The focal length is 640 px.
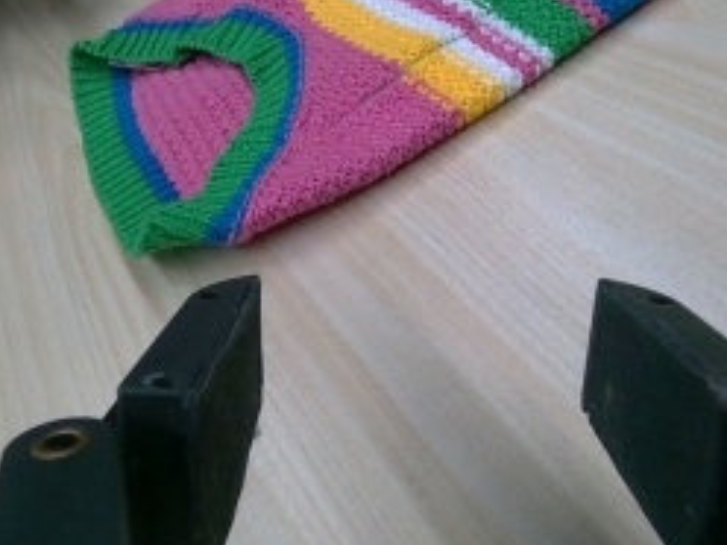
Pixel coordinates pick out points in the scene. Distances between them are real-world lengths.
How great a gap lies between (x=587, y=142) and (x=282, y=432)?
0.349 ft

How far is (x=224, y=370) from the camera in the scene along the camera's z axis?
0.077 metres

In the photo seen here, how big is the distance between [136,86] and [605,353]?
0.730 ft

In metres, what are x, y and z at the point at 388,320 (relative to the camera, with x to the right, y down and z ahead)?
(0.006, 0.012, 0.157)

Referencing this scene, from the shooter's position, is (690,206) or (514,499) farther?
(690,206)

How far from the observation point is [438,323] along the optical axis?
0.152 meters

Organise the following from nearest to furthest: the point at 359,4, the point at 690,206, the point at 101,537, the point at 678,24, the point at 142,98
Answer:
the point at 101,537 → the point at 690,206 → the point at 678,24 → the point at 359,4 → the point at 142,98

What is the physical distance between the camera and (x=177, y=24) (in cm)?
25.8

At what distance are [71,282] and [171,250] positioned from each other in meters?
0.038

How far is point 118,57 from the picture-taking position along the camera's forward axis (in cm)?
25.6

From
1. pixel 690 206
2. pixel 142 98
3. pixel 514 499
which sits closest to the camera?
pixel 514 499

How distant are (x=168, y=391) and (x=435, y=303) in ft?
0.316

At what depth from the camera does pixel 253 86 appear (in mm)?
222

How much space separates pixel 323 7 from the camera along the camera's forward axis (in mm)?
230

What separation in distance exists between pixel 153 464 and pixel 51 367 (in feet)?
0.460

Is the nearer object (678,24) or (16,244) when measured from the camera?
(678,24)

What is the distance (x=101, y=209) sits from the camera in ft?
0.733

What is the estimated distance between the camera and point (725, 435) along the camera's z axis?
2.59 inches

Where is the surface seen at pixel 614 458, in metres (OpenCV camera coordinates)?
(0.035, 0.026, 0.089)

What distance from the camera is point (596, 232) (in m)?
0.150

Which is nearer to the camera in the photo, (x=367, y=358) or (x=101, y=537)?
(x=101, y=537)

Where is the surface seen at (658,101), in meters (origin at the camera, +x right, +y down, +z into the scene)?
(0.076, -0.045, 0.165)

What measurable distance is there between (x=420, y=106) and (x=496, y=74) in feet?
0.076
